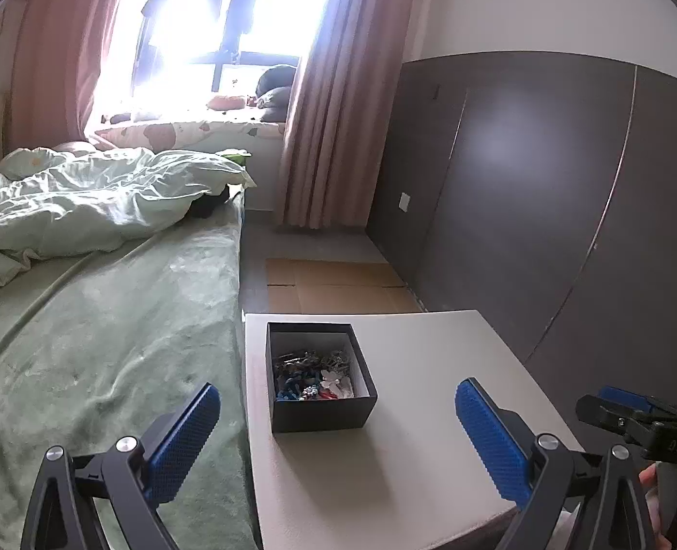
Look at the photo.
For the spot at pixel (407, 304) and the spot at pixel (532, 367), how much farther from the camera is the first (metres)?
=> 0.63 m
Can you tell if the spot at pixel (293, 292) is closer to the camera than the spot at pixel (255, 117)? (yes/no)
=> yes
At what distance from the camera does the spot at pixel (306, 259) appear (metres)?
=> 1.58 m
